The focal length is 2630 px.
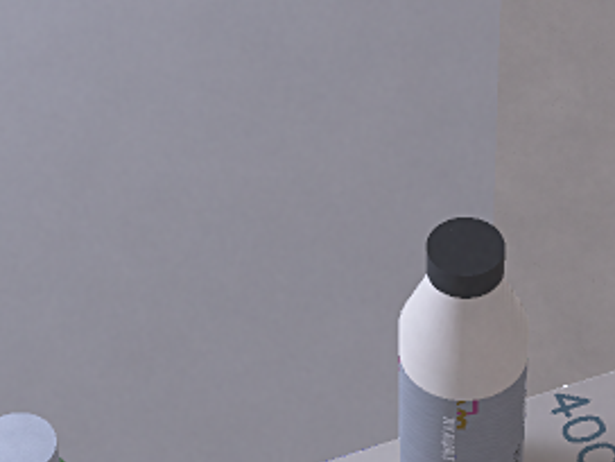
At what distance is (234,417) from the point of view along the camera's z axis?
1.650 m

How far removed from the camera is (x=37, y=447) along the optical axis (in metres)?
0.992

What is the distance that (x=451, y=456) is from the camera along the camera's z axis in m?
1.054

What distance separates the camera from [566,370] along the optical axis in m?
2.005

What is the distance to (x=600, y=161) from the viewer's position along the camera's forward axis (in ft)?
7.056

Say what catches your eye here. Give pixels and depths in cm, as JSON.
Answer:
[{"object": "bottle", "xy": [462, 383], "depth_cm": 101.9}]
